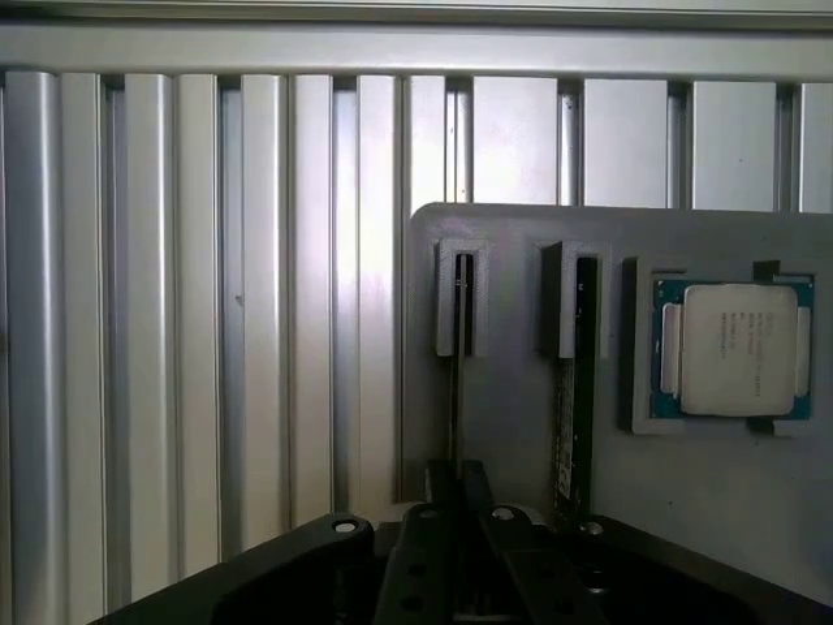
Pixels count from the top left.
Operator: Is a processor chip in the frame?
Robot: yep
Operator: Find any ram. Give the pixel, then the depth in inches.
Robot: column 454, row 379, 7 in
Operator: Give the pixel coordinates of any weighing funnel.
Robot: I can't find the weighing funnel in this picture.
